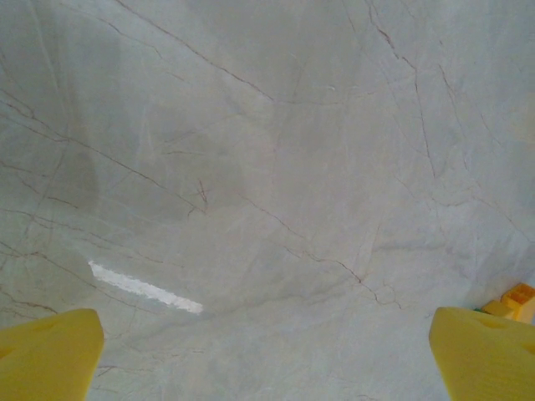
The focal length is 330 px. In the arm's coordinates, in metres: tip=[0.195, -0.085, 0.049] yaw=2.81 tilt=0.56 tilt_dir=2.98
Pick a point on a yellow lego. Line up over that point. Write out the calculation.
Yellow lego: pixel (500, 307)
Spot straight below the gripper: (214, 268)
Gap right in the picture ≈ 0.238 m
Gap up in the picture ≈ -0.110 m
Picture right, in the arm's axes = (cos(yaw), sin(yaw)) = (cos(2.81), sin(2.81)) = (-0.946, 0.326)
Picture up, in the arm's axes = (-sin(yaw), cos(yaw)) = (-0.326, -0.946)
Move = gap right × picture right + gap up × picture up = 0.238 × (-0.946, 0.326) + (-0.110) × (-0.326, -0.946) = (-0.189, 0.182) m
Target = tip + move = (0.195, -0.085) + (-0.189, 0.182) = (0.006, 0.097) m
Length of the move = √((-0.189)² + 0.182²) = 0.262 m
Lined up to begin with (within 0.02 m)? 0.262 ≥ 0.02, so no
